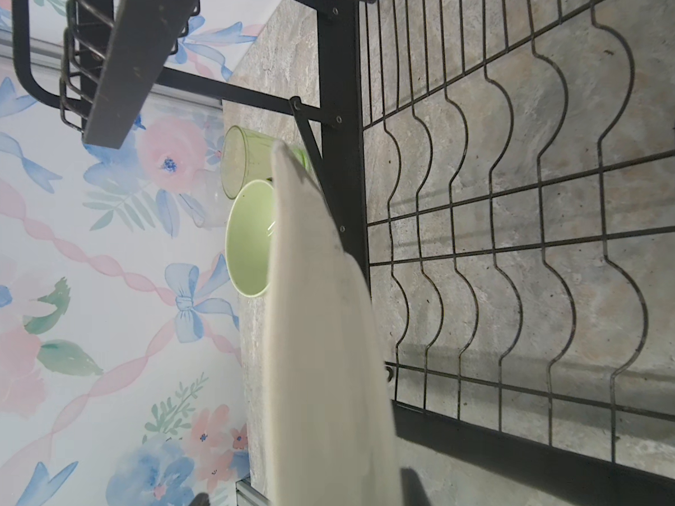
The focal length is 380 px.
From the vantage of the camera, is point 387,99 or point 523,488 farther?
point 387,99

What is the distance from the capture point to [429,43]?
31.0 cm

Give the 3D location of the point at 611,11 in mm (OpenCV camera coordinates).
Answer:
(160, -131, 214)

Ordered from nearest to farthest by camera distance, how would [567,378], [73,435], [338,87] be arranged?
[567,378] < [338,87] < [73,435]

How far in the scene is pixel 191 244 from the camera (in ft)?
2.496

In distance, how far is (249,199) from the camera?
41.7 centimetres

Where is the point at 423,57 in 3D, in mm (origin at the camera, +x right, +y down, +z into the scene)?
(72, -150, 314)

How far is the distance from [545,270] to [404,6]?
0.798ft

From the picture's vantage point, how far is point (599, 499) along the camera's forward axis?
0.176 m

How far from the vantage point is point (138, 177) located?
2.412 ft

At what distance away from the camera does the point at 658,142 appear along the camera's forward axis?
0.194m

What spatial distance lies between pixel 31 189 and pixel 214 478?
55.0cm

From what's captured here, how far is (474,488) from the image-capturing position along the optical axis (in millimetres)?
297

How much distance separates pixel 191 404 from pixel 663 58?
762 mm

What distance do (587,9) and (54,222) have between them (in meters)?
0.741

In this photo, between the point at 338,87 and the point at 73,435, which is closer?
the point at 338,87

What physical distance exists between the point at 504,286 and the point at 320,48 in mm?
252

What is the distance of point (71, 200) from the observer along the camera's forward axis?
66.8 centimetres

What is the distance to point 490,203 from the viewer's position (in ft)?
0.863

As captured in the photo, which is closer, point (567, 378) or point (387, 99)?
point (567, 378)

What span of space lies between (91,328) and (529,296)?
663mm

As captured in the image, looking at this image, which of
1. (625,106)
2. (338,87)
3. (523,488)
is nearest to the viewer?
(625,106)

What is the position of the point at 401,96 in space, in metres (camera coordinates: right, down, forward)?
(0.058, -0.128, 0.337)
